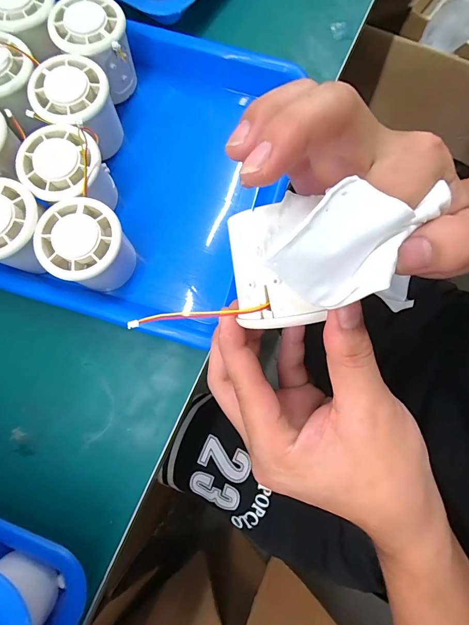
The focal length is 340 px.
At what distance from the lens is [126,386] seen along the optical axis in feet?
0.880

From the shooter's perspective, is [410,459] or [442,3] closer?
[410,459]

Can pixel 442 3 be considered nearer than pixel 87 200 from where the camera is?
No

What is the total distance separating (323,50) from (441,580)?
0.408 meters

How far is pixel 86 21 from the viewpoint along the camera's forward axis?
248 mm

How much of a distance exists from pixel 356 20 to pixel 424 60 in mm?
470

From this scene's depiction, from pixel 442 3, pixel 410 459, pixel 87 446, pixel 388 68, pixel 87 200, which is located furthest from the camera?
pixel 442 3

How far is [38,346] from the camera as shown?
272 millimetres

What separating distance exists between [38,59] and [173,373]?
25.8 centimetres

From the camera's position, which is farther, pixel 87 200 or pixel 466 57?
pixel 466 57

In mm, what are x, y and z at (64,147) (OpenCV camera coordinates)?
(-118, -115, 233)

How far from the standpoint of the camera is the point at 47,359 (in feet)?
0.889

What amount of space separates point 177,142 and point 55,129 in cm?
10.8

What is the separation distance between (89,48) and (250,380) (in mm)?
267

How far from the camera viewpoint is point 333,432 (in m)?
0.165

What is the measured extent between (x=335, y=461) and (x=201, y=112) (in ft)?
0.978

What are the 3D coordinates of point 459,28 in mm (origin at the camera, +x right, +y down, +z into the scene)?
(455, -573, 682)

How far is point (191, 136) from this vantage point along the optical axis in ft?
1.014

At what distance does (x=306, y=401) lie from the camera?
0.211 m

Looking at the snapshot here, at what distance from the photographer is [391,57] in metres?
0.665

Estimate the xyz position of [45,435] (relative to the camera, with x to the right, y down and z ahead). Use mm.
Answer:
(-143, 93, 262)

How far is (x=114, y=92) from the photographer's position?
28.6cm

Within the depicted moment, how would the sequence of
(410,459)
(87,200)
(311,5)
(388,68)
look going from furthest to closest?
1. (388,68)
2. (311,5)
3. (87,200)
4. (410,459)
